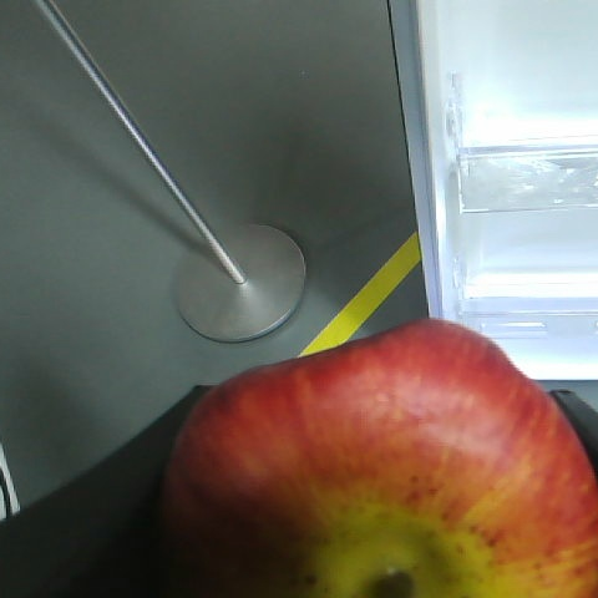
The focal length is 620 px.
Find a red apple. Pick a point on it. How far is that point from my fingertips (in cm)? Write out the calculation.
Where the fingertips would meet: at (389, 430), depth: about 12.0 cm
Red apple: at (390, 460), depth: about 8.1 cm
Forward = object depth - fingertip depth = 8.1 - 12.0 = -3.9 cm
Right of the fingertips: about 0.0 cm
Down from the fingertips: about -0.6 cm
Straight-line distance = sqrt(forward^2 + right^2 + down^2) = sqrt((-3.9)^2 + 0.0^2 + (-0.6)^2) = 3.9 cm
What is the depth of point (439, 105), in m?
0.470
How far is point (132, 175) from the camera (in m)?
1.499
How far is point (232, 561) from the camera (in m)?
0.064
